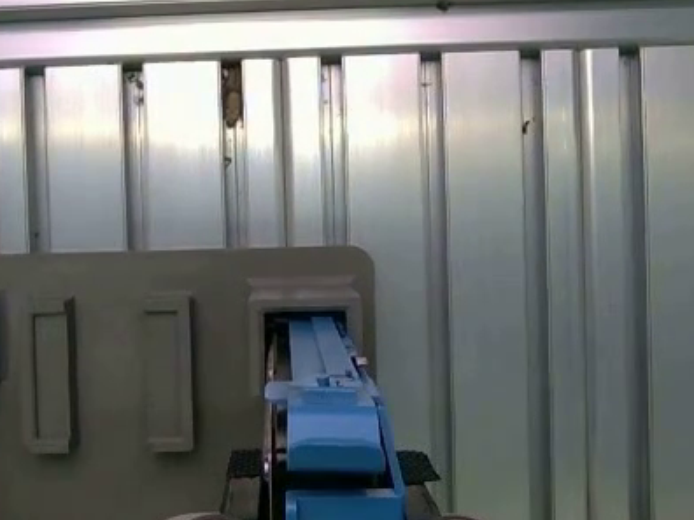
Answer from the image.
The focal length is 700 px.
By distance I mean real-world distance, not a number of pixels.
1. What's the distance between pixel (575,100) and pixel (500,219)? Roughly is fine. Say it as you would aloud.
fifty-seven millimetres
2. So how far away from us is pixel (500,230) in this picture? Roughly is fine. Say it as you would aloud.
two hundred eighty-eight millimetres
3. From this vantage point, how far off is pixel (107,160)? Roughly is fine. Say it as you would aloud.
two hundred seventy-one millimetres
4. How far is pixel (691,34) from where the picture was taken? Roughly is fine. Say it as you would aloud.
two hundred eighty-seven millimetres
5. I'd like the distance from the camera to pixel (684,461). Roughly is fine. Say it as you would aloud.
three hundred two millimetres
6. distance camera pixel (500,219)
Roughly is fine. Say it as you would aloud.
two hundred eighty-eight millimetres
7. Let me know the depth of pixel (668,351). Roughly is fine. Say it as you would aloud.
two hundred ninety-eight millimetres
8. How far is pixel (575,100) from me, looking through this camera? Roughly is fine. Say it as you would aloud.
two hundred eighty-seven millimetres
